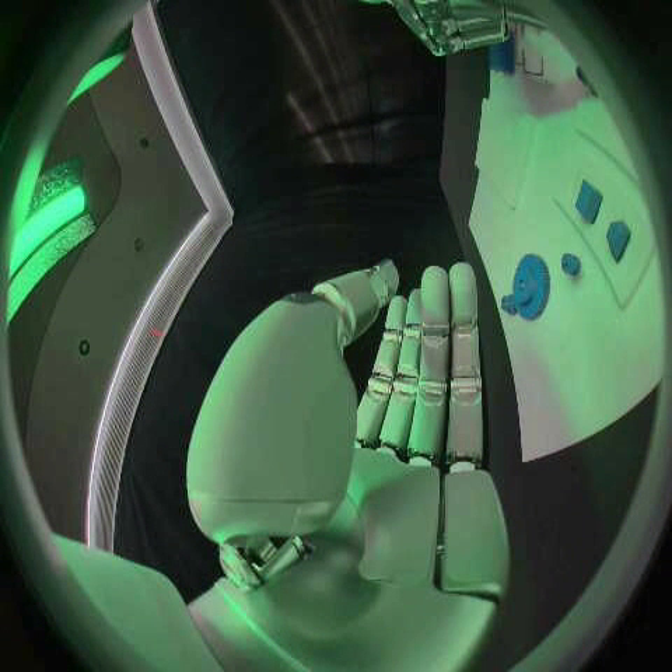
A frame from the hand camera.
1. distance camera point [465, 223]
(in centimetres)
39.2 centimetres
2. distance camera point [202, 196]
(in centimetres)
120.5 centimetres
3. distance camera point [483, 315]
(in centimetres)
30.8 centimetres
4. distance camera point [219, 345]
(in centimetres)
66.4 centimetres
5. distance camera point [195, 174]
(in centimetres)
116.7 centimetres
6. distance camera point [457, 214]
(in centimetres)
45.7 centimetres
